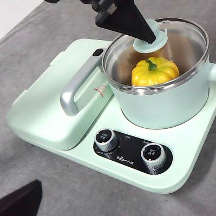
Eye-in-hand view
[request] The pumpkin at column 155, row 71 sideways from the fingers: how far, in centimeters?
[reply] 3.6 cm right.
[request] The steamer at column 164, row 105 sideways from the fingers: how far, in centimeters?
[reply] 4.6 cm right.
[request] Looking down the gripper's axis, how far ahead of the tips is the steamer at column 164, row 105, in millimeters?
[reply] 223 mm.
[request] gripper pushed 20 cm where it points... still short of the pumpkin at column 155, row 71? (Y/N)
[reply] Y.
